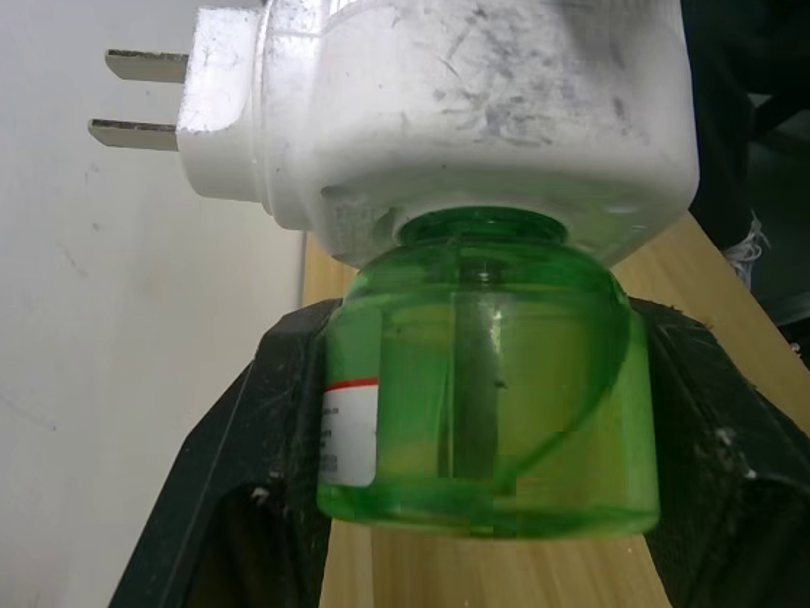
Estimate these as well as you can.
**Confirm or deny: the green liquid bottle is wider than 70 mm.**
no

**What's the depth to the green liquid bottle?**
61 mm, roughly.

